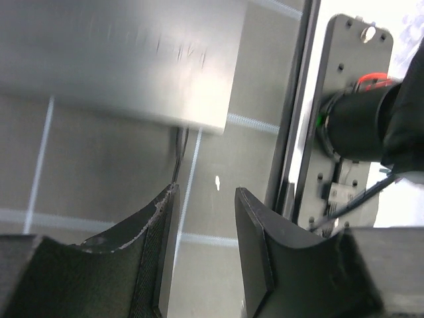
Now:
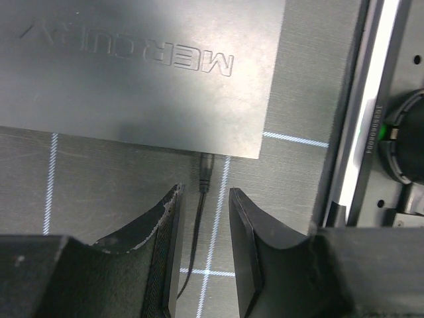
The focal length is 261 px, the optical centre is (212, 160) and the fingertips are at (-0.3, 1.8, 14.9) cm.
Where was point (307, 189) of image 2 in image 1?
[264, 164]
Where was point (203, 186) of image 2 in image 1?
[178, 156]
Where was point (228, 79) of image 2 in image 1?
[201, 66]
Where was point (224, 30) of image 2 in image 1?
[199, 29]
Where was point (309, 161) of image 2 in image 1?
[265, 140]
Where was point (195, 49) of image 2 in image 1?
[175, 41]
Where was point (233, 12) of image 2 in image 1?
[205, 15]
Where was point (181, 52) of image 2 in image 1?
[164, 42]
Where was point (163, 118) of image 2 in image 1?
[149, 94]
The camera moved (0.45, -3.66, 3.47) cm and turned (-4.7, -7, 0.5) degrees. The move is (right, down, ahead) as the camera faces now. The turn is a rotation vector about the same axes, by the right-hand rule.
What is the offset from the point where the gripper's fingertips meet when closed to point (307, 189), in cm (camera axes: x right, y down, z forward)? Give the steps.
Same point in image 1: (264, 164)
Lens distortion: small
With the camera's turn undone = (264, 164) rotated by (4.7, 7, -0.5) degrees = (298, 142)
Disparity in y = 142 - 189 = -47 px
Pixels from centre = 142 - 160 = -18 px
Depth = (focal length × move down - pixels from centre × move ahead) / disparity = (261 × (-3.66) - (-18) × 3.47) / (-47) = (-955.26 - (-62.46)) / (-47) = -892.8 / (-47) = 19.0 cm
Right of the camera = (x - centre x) × depth / focal length = (307 - 212) × 19.0 / 261 = 6.9 cm
Down from the camera = (y - centre y) × depth / focal length = (189 - 160) × 19.0 / 261 = 2.1 cm
Offset = (right, down, depth) - fingertips = (6.9, 2.1, 19.0) - (-0.3, 1.8, 14.9) = (7.2, 0.3, 4.1) cm
Would closing now pinch that exact spot? no
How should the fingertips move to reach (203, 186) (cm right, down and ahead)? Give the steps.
Same point in image 1: (178, 156)
Lens distortion: small
With the camera's turn undone = (178, 156) rotated by (4.7, 7, -0.5) degrees = (210, 135)
Disparity in y = 135 - 186 = -51 px
Pixels from centre = 135 - 160 = -25 px
Depth = (focal length × move down - pixels from centre × move ahead) / disparity = (261 × (-3.66) - (-25) × 3.47) / (-51) = (-955.26 - (-86.75)) / (-51) = -868.51 / (-51) = 17.0 cm
Right of the camera = (x - centre x) × depth / focal length = (203 - 212) × 17.0 / 261 = -0.6 cm
Down from the camera = (y - centre y) × depth / focal length = (186 - 160) × 17.0 / 261 = 1.7 cm
Offset = (right, down, depth) - fingertips = (-0.6, 1.7, 17.0) - (-0.3, 1.8, 14.9) = (-0.3, -0.1, 2.1) cm
Would closing now pinch that exact spot? maybe
